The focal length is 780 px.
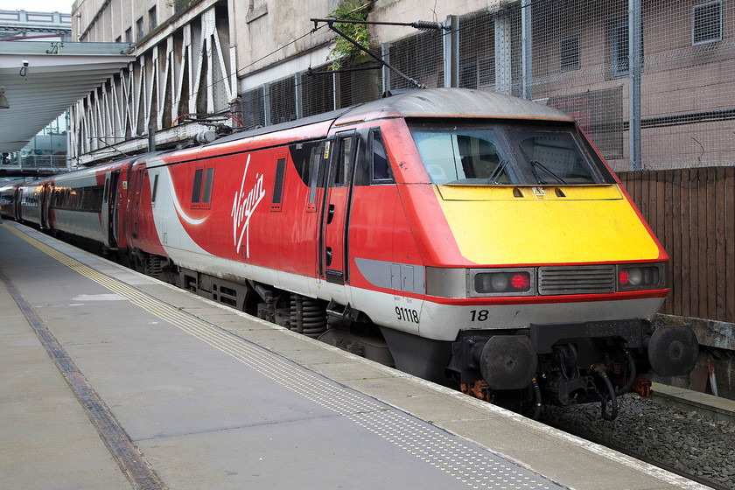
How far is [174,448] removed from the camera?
4.74 m

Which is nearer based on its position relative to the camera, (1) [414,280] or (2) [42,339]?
(1) [414,280]

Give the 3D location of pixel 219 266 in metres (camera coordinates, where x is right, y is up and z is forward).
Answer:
(-2.29, -0.33, 12.03)

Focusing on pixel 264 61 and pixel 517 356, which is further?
pixel 264 61

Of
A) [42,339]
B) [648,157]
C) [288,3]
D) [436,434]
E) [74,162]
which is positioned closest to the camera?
[436,434]

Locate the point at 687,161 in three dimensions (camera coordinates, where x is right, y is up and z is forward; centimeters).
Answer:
(406, 106, 991)

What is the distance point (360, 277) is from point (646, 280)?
2510 millimetres

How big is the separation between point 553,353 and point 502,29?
28.8ft

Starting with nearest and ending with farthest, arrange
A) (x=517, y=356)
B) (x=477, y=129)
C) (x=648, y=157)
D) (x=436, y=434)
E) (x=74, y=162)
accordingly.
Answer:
(x=436, y=434)
(x=517, y=356)
(x=477, y=129)
(x=648, y=157)
(x=74, y=162)

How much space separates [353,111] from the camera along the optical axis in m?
8.15

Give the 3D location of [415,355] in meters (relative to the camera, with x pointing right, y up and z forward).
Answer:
(0.41, -0.96, 6.77)

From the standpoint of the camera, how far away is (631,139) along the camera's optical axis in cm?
1070

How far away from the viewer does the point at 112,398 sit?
234 inches

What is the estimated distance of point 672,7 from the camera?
1049 centimetres

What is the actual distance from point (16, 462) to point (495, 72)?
36.5 feet

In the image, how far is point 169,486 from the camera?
4.12 meters

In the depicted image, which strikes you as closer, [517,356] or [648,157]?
[517,356]

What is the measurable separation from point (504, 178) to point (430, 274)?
1.24 meters

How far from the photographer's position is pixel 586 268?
20.3 feet

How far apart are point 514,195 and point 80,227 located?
2220 centimetres

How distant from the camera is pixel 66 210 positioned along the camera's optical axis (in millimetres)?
29062

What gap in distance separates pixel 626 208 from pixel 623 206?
3 cm

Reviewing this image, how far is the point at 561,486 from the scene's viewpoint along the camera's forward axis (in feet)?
13.3
